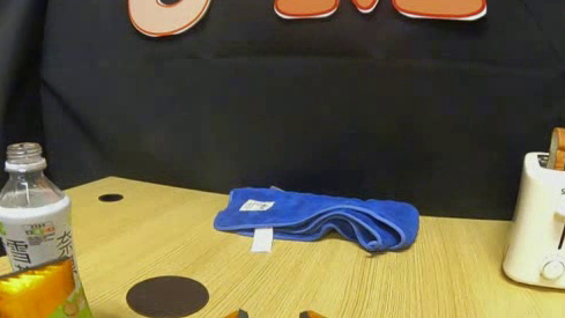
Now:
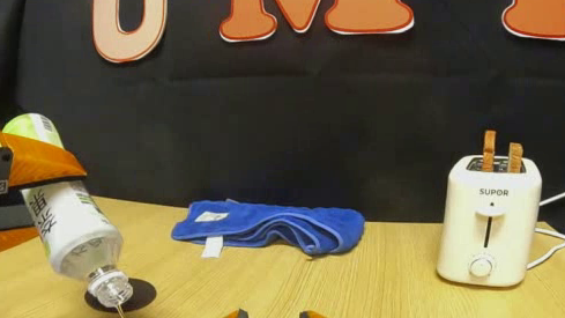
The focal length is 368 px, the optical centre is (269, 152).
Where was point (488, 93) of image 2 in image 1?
[554, 89]
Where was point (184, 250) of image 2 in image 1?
[231, 242]
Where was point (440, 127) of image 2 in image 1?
[504, 121]
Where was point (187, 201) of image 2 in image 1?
[228, 188]
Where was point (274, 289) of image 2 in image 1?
[338, 289]
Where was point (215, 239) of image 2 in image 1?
[264, 232]
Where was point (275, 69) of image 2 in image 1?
[334, 50]
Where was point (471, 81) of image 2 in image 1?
[539, 76]
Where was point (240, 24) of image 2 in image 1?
[298, 1]
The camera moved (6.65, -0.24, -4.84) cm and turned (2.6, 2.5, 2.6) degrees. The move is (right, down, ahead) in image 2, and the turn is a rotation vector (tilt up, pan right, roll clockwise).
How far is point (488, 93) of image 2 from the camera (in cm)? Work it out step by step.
In image 1: (554, 89)
Lens distortion: too large to triangulate
Depth ≈ 51.1 cm
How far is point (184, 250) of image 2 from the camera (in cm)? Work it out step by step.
In image 1: (231, 242)
Lens distortion: too large to triangulate
Depth ≈ 58.1 cm
